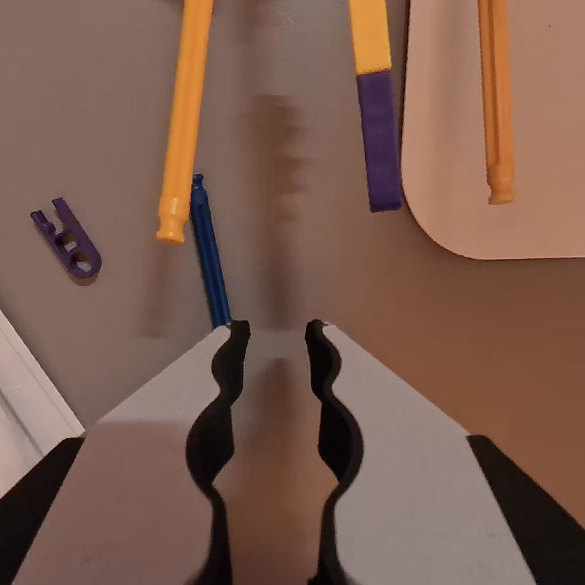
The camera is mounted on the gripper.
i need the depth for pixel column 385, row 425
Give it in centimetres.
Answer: Maybe 9.5 centimetres.
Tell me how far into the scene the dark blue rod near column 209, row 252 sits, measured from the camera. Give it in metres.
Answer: Around 0.174 metres.
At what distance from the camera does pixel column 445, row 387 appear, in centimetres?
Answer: Maybe 19.6 centimetres.
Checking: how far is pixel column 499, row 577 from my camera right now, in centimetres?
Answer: 6.6 centimetres.
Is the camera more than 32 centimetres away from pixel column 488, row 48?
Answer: no
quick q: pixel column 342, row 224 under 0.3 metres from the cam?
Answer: yes
